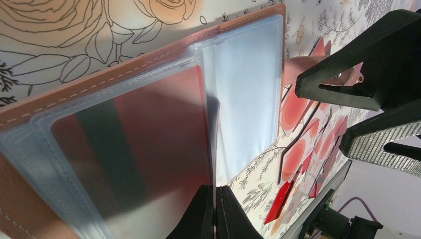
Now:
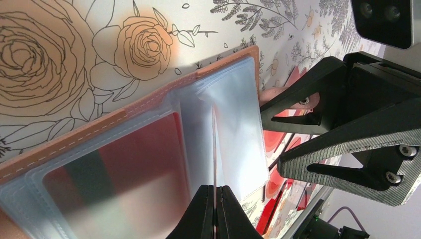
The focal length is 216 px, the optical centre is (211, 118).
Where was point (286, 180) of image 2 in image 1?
[302, 164]
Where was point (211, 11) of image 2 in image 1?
out of view
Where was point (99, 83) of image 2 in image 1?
[118, 19]
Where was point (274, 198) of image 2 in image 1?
[289, 182]
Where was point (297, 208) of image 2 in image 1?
[309, 196]
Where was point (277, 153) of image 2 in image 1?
[295, 133]
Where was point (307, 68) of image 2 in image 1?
[331, 42]
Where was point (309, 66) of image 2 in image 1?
[334, 40]
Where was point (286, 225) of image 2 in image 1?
[297, 212]
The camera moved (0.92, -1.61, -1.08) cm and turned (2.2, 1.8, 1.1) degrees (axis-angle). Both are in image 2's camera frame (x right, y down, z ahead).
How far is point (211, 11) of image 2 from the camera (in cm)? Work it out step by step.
Match in image 1: out of view, so can't triangulate
Depth ≈ 11.1 cm
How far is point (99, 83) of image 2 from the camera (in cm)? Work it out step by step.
Match in image 1: (118, 19)
Lens distortion: small
Corrected for the turn = (118, 19) rotated by (-2.2, -1.8, -1.1) degrees = (110, 29)
Parallax in y = 29 - 83 = -54 px
Pixels from centre = 29 - 118 = -89 px
Depth = (focal length · move down - pixels from centre · move ahead) / parallax = (216 · (-1.61) - (-89) · (-1.08)) / (-54) = (-347.76 - 96.12) / (-54) = -443.88 / (-54) = 8.2 cm
